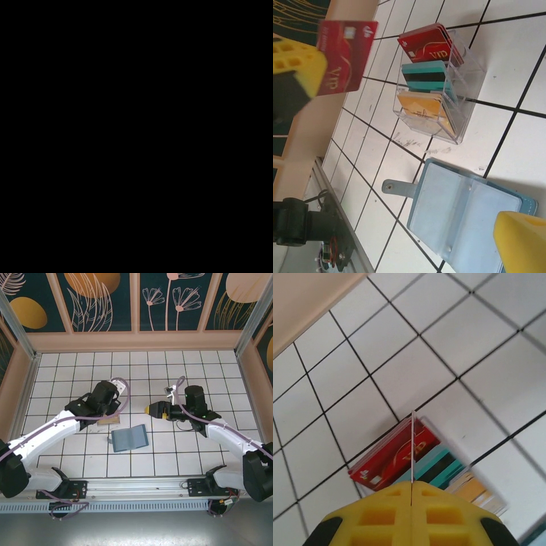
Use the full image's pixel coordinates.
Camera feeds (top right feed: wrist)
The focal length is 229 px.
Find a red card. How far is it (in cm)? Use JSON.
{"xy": [348, 53], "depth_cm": 20.8}
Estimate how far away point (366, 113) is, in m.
0.52
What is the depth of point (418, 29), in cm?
27.7
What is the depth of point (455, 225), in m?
0.25
